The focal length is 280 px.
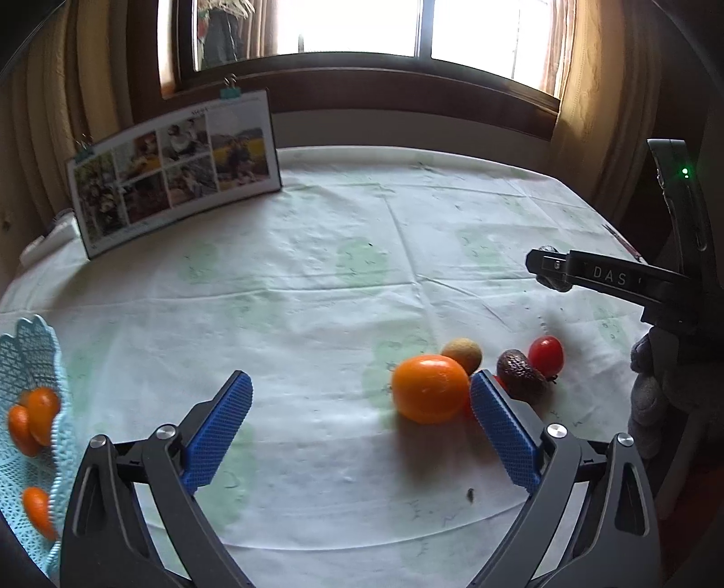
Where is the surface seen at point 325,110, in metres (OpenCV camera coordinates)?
(-0.085, -0.466, 0.581)

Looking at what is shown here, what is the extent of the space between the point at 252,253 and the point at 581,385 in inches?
11.91

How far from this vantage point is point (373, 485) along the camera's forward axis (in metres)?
0.118

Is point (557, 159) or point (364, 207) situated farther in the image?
point (557, 159)

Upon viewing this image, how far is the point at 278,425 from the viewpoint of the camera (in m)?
0.138

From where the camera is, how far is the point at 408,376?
5.23 inches

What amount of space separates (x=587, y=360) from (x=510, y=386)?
0.354ft

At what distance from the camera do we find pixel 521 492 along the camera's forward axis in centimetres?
10.8

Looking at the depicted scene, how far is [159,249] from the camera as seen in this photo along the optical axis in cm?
24.9

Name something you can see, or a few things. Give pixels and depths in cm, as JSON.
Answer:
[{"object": "orange", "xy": [429, 394], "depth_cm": 12.6}]

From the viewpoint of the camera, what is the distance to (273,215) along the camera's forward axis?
292mm

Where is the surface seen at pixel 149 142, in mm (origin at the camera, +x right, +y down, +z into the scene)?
(-258, -189, 227)

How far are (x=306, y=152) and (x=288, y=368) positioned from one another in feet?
1.174

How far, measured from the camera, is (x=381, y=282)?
0.726ft

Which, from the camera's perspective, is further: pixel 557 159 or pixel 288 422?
pixel 557 159

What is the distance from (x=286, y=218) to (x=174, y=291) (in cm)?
14.1

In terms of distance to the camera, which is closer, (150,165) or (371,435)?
(371,435)

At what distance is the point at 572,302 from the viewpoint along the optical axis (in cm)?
21.3
